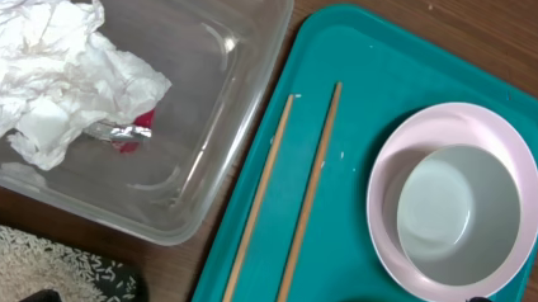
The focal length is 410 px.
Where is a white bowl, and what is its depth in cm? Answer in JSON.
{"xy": [458, 203], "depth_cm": 39.4}
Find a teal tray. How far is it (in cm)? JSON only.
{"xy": [402, 76], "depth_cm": 38.9}
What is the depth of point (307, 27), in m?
0.36
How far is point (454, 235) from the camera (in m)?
0.39
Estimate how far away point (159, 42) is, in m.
0.34
